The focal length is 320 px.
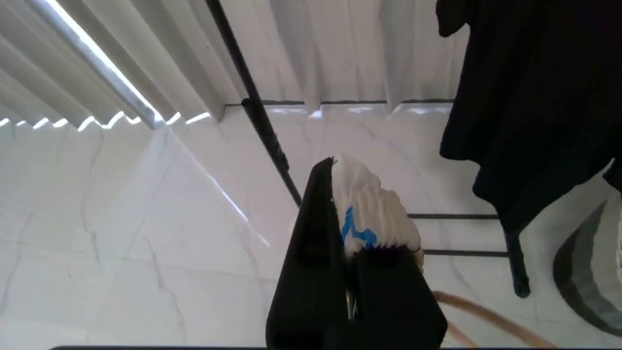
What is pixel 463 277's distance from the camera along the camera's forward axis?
1.085m

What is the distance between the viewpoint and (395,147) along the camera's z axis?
55.64 inches

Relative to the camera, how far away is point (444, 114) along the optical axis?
4.759ft

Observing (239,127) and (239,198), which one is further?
(239,127)

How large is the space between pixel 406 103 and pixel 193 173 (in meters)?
1.095

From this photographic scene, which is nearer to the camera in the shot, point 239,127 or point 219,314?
point 219,314

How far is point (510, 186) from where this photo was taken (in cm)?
73.9

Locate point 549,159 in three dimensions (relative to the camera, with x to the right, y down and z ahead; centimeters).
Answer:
(45.9, -3.6, 59.6)

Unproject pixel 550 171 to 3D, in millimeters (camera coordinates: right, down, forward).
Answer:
(469, -14, 607)

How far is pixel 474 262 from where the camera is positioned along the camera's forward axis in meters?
1.103

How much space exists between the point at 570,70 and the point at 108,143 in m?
2.031

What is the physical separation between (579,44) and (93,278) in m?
1.732

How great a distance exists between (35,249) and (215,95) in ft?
3.770

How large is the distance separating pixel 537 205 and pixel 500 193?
0.340 ft

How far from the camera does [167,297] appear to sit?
49.34 inches

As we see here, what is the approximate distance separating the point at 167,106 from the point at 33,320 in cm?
113.6

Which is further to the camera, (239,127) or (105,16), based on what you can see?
(239,127)

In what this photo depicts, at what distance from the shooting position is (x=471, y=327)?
1.005 m

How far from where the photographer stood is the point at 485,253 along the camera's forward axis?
3.630 ft

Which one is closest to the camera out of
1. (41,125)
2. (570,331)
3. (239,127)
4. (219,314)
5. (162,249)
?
(570,331)

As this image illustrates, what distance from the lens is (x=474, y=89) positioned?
671 millimetres

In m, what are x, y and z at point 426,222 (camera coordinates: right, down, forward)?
(0.446, 0.168, 1.207)

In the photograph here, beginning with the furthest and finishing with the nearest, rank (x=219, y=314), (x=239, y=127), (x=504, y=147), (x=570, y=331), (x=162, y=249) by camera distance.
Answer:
1. (x=239, y=127)
2. (x=162, y=249)
3. (x=219, y=314)
4. (x=570, y=331)
5. (x=504, y=147)
